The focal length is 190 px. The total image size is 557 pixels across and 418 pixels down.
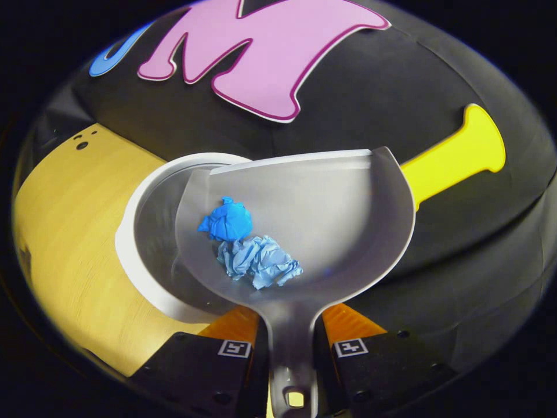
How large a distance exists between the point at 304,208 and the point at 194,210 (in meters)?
0.101

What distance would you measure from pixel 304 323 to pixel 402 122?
280 millimetres

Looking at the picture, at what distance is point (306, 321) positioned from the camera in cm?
9.0

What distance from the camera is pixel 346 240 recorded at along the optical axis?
0.142 metres

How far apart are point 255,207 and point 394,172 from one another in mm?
128

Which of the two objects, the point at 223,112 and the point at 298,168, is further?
the point at 223,112

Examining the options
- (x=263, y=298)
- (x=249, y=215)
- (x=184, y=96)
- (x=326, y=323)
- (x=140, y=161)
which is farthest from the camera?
(x=140, y=161)

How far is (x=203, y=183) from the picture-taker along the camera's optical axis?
17.5cm

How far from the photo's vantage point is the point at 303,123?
248 mm

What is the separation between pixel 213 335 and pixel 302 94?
29.9cm

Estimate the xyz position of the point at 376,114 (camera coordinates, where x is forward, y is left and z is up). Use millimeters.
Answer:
(194, -130, 147)

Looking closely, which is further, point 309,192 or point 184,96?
point 184,96

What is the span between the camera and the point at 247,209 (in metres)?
0.163

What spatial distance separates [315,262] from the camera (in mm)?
140

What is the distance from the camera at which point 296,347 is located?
2.90 inches

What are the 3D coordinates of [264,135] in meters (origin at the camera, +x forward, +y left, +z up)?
(0.285, 0.024, 0.138)

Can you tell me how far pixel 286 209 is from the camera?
0.515 ft

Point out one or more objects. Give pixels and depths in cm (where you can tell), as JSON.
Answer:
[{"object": "dustpan", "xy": [321, 209], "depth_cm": 15.2}, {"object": "white garbage bin", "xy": [147, 191]}]
